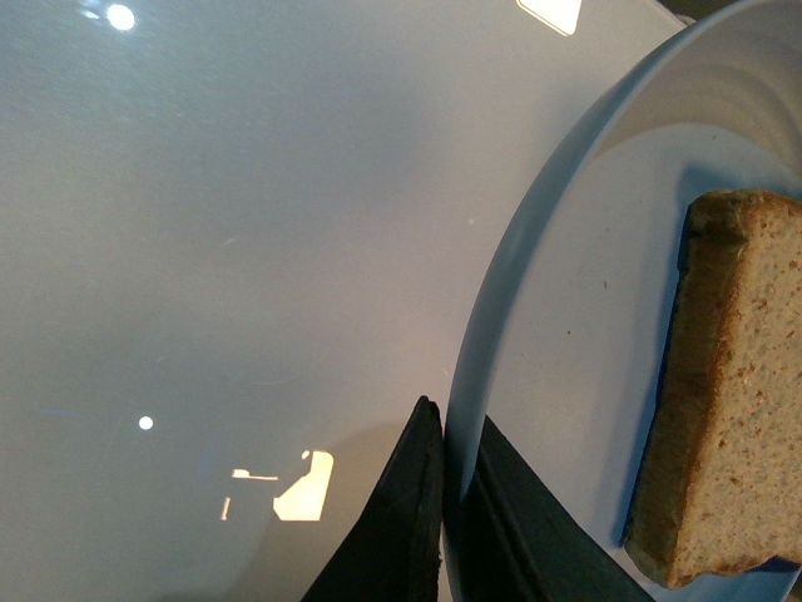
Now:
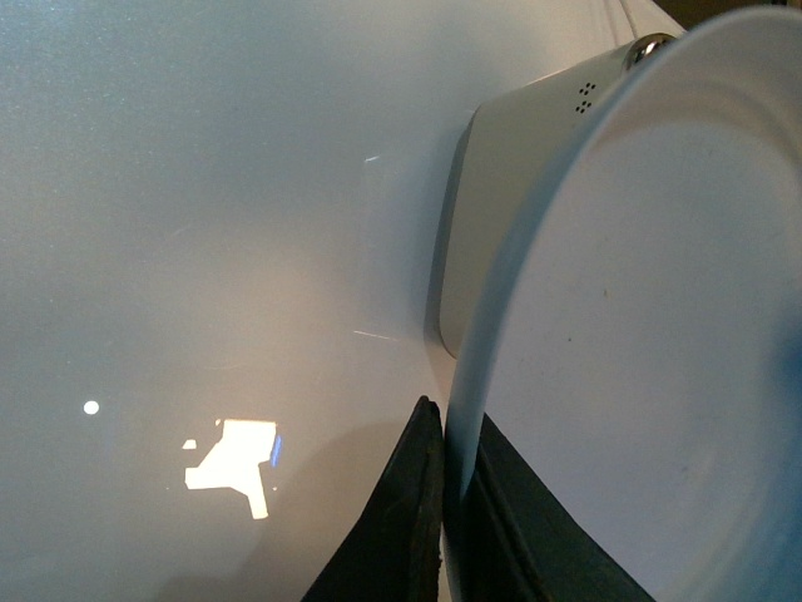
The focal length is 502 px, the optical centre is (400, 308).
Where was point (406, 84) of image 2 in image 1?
[496, 136]
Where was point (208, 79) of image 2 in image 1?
[328, 134]
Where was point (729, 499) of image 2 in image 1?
out of view
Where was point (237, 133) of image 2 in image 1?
[350, 182]
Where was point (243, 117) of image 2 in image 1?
[356, 168]
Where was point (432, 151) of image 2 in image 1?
[517, 198]
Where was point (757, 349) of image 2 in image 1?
out of view
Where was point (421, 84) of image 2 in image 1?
[509, 136]
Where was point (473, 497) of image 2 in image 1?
on the gripper
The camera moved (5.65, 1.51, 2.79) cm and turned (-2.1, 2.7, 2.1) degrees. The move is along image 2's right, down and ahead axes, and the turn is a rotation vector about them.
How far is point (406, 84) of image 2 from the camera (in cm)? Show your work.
Same point in image 1: (496, 136)
Lens distortion: small
Without the rotation = (496, 136) rotated by (2.1, -2.7, -2.1) degrees = (466, 114)
Parallax in x = 466 − 406 = 60 px
Pixels from centre = 466 − 400 = 66 px
Depth = (focal length × move right − pixels from centre × move ahead) ÷ parallax = (502 × 5.65 − 66 × 2.79) ÷ 60 = (2836.3 − 184.14) ÷ 60 = 2652.16 ÷ 60 = 44.2 cm
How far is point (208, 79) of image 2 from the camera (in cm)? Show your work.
Same point in image 1: (328, 134)
Lens distortion: small
Without the rotation = (328, 134) rotated by (2.1, -2.7, -2.1) degrees = (296, 115)
Parallax in x = 296 − 208 = 88 px
Pixels from centre = 296 − 400 = -104 px
Depth = (focal length × move right − pixels from centre × move ahead) ÷ parallax = (502 × 5.65 − (-104) × 2.79) ÷ 88 = (2836.3 − (-290.16)) ÷ 88 = 3126.46 ÷ 88 = 35.5 cm
